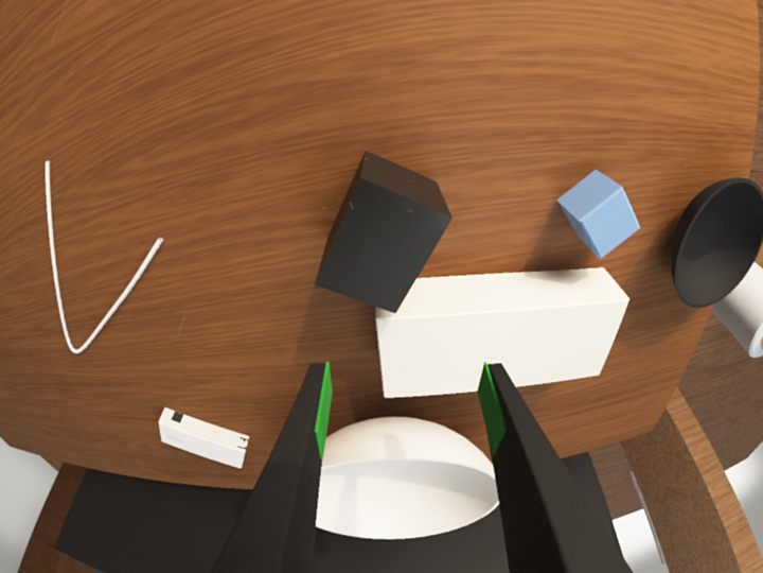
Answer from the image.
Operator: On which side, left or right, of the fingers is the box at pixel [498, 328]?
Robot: Right.
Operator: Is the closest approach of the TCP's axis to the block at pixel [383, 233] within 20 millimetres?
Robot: No.
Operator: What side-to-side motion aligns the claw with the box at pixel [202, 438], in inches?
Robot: Left 7.4 inches.
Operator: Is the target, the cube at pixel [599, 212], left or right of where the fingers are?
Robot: Right.
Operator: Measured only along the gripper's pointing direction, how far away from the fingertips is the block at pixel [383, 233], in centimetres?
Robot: 4.8 centimetres.
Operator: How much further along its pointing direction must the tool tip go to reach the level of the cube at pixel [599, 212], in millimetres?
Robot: 67 millimetres.
